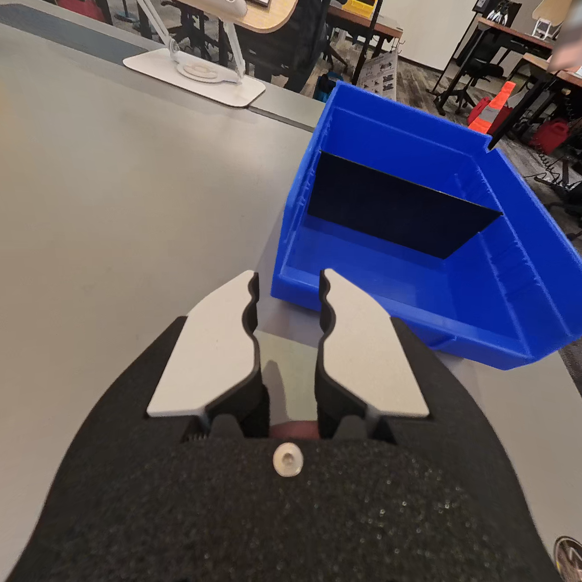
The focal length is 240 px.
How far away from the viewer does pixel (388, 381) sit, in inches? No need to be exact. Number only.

3

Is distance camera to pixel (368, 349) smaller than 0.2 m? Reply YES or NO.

YES

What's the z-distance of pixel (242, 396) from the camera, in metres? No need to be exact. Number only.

0.07

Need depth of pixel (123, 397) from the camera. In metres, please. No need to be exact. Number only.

0.06

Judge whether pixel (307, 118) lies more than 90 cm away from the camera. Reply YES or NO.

NO

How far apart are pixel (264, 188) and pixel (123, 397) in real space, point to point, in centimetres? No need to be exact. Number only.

30

